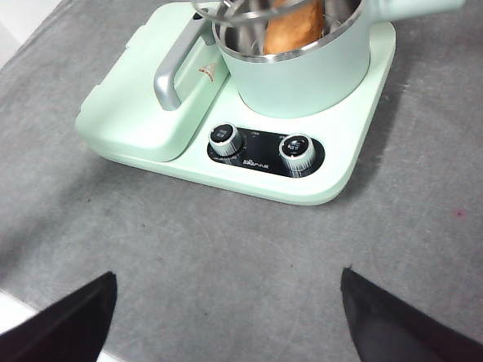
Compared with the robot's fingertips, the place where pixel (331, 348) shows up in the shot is lower.
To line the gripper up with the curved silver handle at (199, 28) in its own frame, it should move 3.3 centimeters left and 9.7 centimeters up.
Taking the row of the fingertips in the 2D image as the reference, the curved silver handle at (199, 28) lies above it.
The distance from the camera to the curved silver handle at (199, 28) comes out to 42.4 centimeters.
